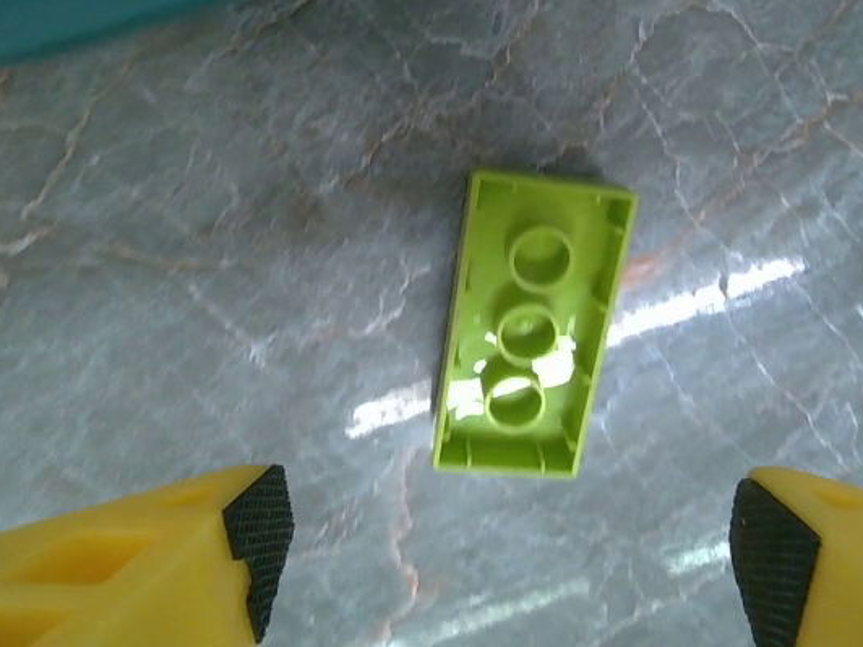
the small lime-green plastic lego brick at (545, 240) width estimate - 1.2 inches.
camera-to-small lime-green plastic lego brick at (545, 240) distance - 5.0 inches.
